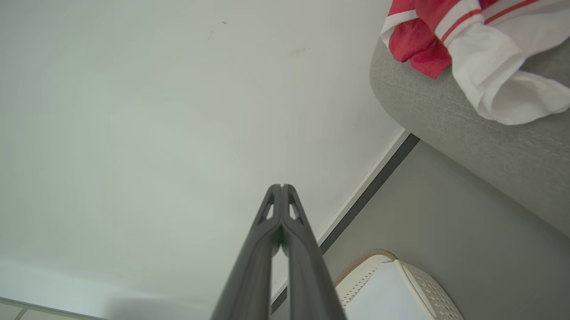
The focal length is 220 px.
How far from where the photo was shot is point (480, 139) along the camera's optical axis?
19.4cm

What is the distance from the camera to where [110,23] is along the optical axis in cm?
42.7

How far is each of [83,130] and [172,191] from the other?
0.868ft

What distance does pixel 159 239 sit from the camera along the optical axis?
0.740 meters

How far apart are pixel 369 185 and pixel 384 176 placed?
0.055m

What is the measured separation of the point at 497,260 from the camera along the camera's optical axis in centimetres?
38.0

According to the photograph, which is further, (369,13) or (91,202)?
(91,202)

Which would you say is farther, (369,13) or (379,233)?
(379,233)

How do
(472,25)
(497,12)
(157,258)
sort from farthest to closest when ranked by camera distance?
(157,258)
(497,12)
(472,25)

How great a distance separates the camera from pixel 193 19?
1.440 feet

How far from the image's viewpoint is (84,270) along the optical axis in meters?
0.798

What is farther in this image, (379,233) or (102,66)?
(379,233)

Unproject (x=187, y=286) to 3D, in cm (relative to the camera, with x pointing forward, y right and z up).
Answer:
(88.4, -39.9, -45.2)

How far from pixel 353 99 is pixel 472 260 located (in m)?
0.440

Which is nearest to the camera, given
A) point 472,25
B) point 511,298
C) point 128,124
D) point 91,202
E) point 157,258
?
point 472,25

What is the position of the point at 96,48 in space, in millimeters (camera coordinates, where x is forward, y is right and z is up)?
(447, -404, 279)

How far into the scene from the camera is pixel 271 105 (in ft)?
1.778

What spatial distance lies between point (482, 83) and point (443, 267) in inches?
18.46

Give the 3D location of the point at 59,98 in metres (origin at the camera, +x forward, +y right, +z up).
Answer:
(0.489, -0.532, 0.187)

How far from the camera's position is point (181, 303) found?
0.942 m

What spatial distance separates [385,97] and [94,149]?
2.313ft

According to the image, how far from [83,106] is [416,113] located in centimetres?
69.9

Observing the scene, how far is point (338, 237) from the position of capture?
0.820 m
